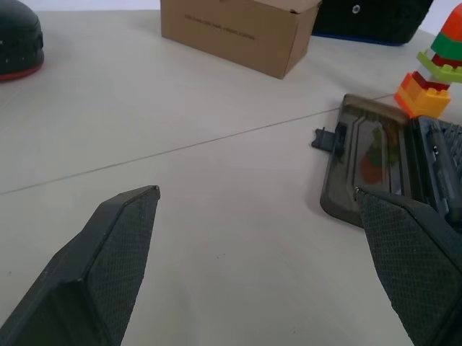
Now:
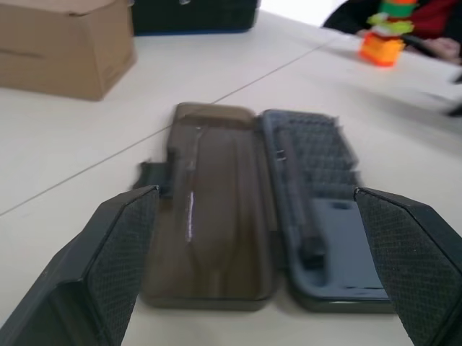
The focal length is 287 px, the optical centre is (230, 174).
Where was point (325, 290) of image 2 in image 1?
out of view
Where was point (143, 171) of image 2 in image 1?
[317, 135]
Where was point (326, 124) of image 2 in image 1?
out of view
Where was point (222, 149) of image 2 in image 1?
[379, 136]
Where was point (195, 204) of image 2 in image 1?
[358, 166]
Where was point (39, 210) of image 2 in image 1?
[251, 139]
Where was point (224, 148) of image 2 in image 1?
[380, 135]
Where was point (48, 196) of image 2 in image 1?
[256, 133]
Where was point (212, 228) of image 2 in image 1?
[371, 184]
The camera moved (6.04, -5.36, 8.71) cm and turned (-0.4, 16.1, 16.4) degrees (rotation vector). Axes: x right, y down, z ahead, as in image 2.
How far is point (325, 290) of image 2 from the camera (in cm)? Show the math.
Match in image 1: out of view, so can't triangulate
Estimated depth ≈ 15.3 cm
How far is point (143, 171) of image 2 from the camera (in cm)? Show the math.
Match in image 1: (317, 135)
Lens distortion: small
With the camera's turn undone = (317, 135) rotated by (0.4, -16.1, -16.4) degrees = (221, 124)
Shift in x = 221 − 143 = 78 px
Pixels from centre = 221 − 230 = -9 px
Depth = (focal length × move right − pixels from centre × move ahead) / shift = (287 × 6.04 − (-9) × 8.71) / 78 = (1733.48 − (-78.39)) / 78 = 1811.87 / 78 = 23.2 cm
